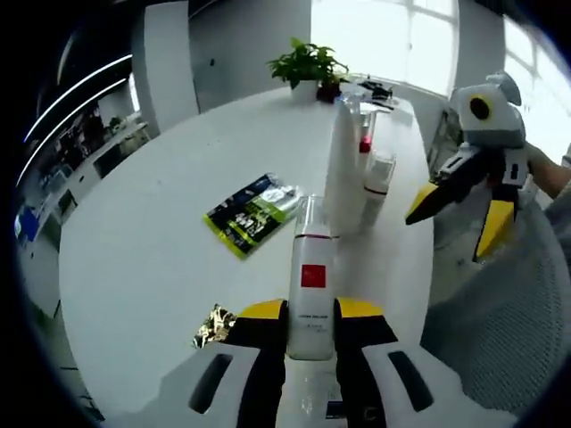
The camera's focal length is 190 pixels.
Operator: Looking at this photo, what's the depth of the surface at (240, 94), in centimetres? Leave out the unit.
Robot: 231.9
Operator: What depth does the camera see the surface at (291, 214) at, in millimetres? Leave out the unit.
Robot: 286
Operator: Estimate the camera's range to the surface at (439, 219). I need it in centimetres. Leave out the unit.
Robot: 26.7
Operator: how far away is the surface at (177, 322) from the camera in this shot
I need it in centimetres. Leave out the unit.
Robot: 16.6
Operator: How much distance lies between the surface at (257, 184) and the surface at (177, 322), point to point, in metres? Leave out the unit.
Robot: 0.265
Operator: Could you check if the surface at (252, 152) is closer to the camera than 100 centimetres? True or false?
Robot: True.
